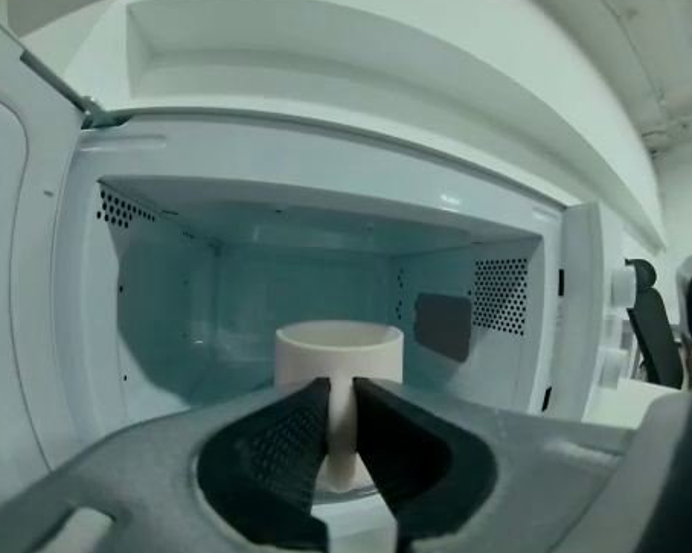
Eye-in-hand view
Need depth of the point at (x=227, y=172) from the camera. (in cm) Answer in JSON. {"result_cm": 8.7}
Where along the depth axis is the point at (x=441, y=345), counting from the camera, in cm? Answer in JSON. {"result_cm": 26.1}
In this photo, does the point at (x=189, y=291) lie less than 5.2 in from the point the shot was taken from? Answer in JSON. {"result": false}
